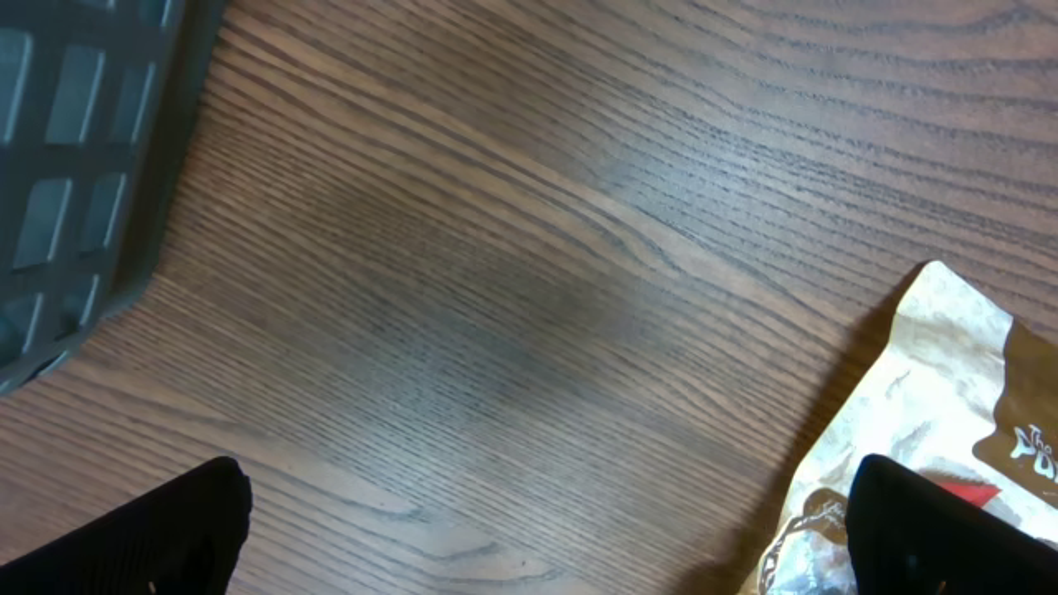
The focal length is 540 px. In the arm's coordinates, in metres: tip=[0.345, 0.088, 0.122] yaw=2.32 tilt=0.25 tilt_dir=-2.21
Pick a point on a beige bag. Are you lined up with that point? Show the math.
Beige bag: at (949, 410)
Spot straight below the gripper: (544, 318)
Error right in the picture ≈ 0.147 m
Error up in the picture ≈ -0.024 m
Picture right, in the arm's axes = (cos(yaw), sin(yaw)) = (cos(2.32), sin(2.32)) = (-0.681, 0.732)
Picture up, in the arm's axes = (-sin(yaw), cos(yaw)) = (-0.732, -0.681)
Move = error right * picture right + error up * picture up = 0.147 * (-0.681, 0.732) + (-0.024) * (-0.732, -0.681) = (-0.083, 0.124) m
New position = tip + move = (0.345, 0.088) + (-0.083, 0.124) = (0.262, 0.212) m
Distance to move = sqrt((-0.083)^2 + 0.124^2) = 0.149 m
Lined up (within 0.02 m)? 0.149 >= 0.02, so no
